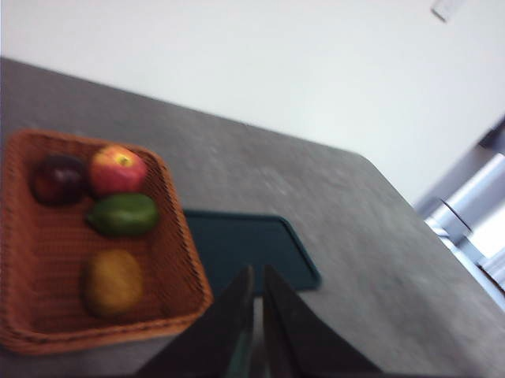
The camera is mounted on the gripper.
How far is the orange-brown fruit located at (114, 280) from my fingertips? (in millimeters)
282 mm
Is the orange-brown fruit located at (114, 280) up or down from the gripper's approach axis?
Down
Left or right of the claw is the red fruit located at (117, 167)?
Left
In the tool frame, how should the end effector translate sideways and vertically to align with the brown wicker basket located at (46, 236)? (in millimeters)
Left 241 mm, then down 122 mm
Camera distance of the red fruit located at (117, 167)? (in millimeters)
454 mm
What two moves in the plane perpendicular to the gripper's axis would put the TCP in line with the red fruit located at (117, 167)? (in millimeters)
Left 179 mm, then down 61 mm
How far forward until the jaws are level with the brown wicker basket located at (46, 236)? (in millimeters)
259 mm
